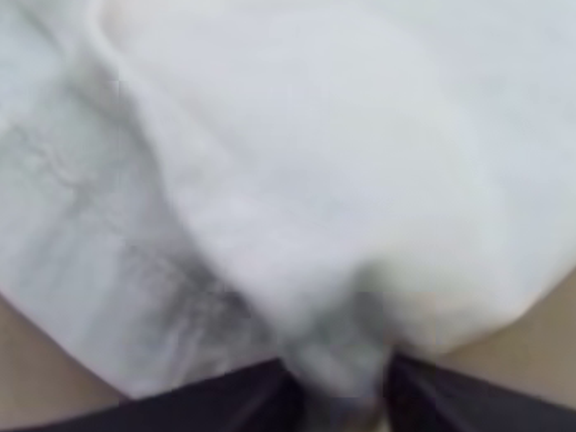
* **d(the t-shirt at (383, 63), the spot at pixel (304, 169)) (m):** 0.032
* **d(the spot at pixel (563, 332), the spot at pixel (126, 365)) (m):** 0.113
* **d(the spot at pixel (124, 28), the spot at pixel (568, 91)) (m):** 0.114
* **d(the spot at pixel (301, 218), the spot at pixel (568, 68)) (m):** 0.087
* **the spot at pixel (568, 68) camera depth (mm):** 138
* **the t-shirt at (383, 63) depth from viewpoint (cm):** 12.7
